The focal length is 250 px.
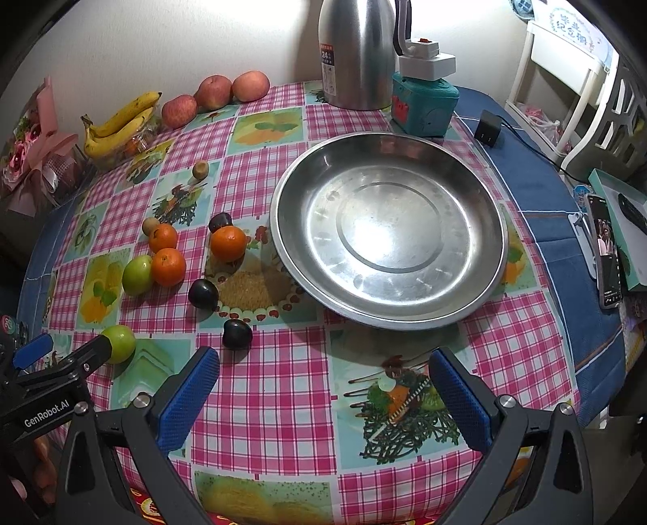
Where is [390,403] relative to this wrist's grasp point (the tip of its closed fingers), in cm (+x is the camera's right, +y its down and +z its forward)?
(5.1, 5.8, 3.6)

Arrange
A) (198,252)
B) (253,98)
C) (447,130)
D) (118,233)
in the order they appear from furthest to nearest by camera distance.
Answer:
(253,98) > (447,130) > (118,233) > (198,252)

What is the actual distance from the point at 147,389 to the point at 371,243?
26.9cm

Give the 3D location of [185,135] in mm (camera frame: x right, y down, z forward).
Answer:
(-253, -264, 353)

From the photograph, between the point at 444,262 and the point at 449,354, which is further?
the point at 444,262

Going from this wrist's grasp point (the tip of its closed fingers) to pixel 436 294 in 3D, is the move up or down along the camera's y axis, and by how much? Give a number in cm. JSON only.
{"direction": "up", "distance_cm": 2.2}

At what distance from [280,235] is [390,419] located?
17.3 centimetres

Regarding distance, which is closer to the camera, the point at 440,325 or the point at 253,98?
the point at 440,325

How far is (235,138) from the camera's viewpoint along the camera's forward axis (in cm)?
32.4

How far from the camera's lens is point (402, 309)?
0.200 meters

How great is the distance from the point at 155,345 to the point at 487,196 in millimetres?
383

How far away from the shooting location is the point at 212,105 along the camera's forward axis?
14.59 inches

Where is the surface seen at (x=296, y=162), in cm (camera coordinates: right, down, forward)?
(-2.8, -12.2, 24.3)

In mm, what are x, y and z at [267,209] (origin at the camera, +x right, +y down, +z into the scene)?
(-60, -75, 261)

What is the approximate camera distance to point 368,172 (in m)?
0.271

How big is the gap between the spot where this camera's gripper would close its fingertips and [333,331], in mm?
75

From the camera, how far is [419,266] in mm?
221

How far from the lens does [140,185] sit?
0.312 metres

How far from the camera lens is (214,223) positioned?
0.773ft

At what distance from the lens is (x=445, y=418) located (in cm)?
15.3

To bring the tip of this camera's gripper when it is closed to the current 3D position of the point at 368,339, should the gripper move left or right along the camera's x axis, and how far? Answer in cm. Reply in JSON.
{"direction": "right", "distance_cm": 3.6}

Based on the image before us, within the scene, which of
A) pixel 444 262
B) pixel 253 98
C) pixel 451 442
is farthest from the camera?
pixel 253 98

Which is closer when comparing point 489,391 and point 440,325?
point 489,391

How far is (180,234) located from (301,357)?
0.203 meters

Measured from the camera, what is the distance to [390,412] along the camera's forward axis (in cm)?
16.2

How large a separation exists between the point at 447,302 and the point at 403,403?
9.2 cm
